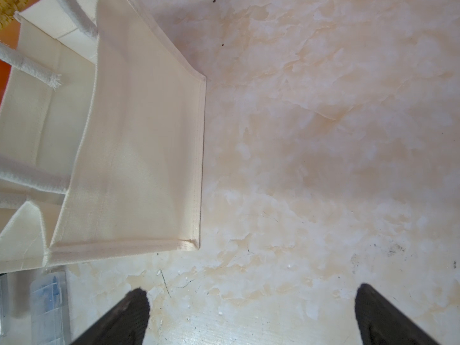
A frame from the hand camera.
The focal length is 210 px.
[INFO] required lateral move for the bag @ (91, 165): Left
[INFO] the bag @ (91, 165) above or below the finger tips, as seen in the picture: Above
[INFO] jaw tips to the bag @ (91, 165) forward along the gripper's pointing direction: 87 millimetres
